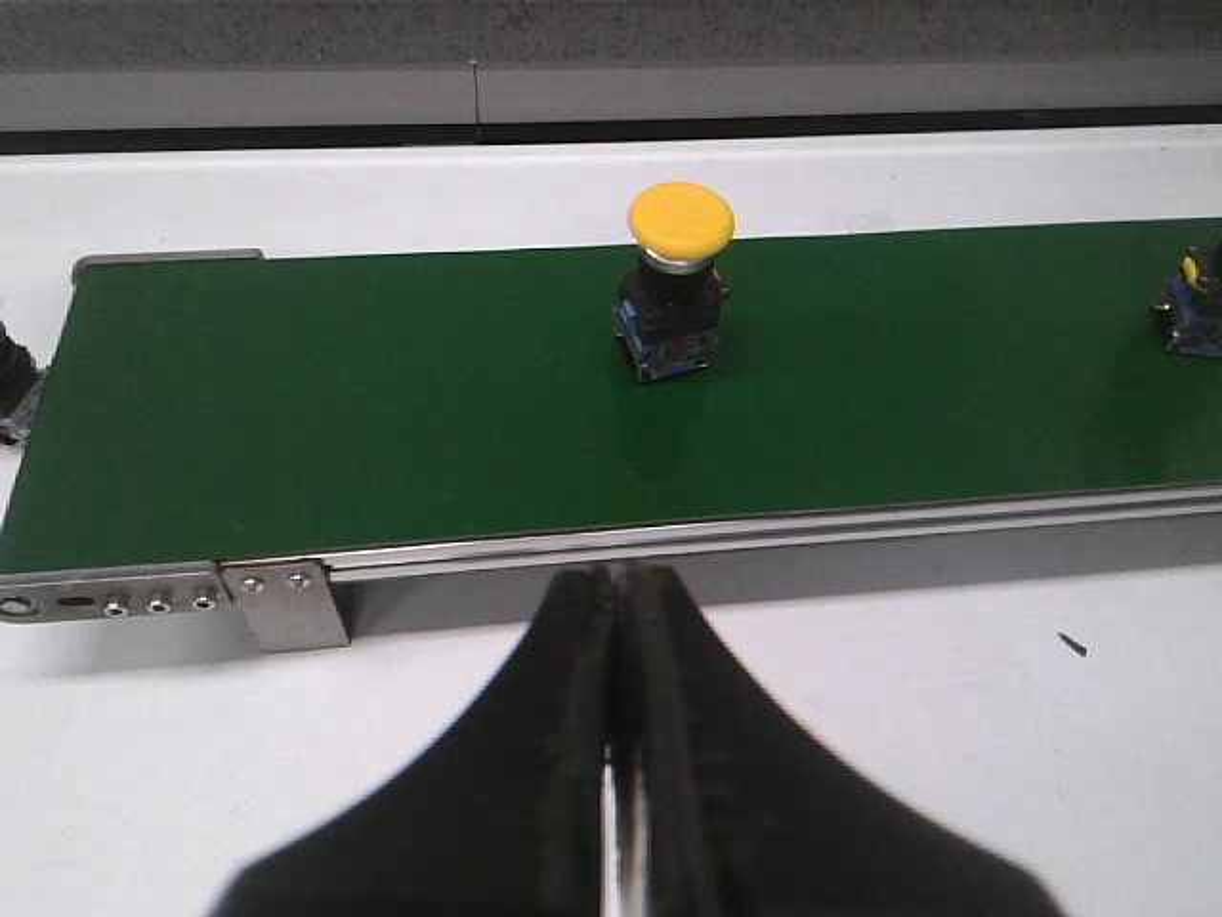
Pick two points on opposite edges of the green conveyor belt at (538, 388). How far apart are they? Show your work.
Real span ≈ 45.3 cm
Edges: (39, 420), (1161, 350)
Span in the image = √((1161 - 39)² + (420 - 350)²) = 1124 px
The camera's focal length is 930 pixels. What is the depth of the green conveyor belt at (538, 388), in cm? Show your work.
Distance from the camera = focal length × real span / span in the image = 930 × 45.3 / 1124 = 37.5 cm
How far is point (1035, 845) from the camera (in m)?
0.345
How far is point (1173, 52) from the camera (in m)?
0.574
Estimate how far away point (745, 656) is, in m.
0.387
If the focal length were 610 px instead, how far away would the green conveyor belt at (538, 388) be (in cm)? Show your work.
Distance from the camera = focal length × real span / span in the image = 610 × 45.3 / 1124 = 24.6 cm
